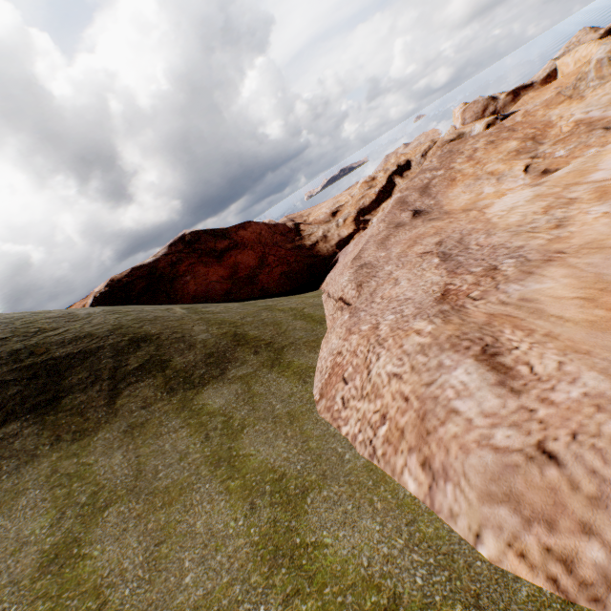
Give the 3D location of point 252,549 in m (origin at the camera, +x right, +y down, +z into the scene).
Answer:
(-0.81, 3.72, 4.66)

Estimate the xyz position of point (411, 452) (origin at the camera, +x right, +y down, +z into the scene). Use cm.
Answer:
(174, 241, 500)

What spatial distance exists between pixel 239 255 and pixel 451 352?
24.0 m

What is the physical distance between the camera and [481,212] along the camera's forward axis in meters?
12.5

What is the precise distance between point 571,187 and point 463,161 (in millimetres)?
14046

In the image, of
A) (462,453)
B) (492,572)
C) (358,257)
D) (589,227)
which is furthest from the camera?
(358,257)

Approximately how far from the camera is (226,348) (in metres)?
12.2

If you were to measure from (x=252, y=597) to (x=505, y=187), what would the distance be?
19.3 meters

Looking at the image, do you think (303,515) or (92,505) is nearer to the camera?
(303,515)

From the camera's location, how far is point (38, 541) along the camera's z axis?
5996mm

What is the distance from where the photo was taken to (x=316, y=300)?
1748 cm

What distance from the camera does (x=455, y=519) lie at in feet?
13.1

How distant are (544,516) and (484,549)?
0.78m

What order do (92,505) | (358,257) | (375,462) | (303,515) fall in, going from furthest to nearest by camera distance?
(358,257)
(92,505)
(375,462)
(303,515)

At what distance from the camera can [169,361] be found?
37.9 feet

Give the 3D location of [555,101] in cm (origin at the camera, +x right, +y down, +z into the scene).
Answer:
(1929, -1575, 2361)

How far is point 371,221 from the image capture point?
34.2 meters

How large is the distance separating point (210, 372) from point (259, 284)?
55.2ft

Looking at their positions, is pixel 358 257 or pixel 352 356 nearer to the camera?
pixel 352 356

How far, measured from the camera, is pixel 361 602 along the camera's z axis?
3512 millimetres

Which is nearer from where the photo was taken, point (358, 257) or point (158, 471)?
point (158, 471)

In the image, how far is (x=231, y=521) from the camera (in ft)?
17.5

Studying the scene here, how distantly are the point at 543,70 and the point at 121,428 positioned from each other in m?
75.1
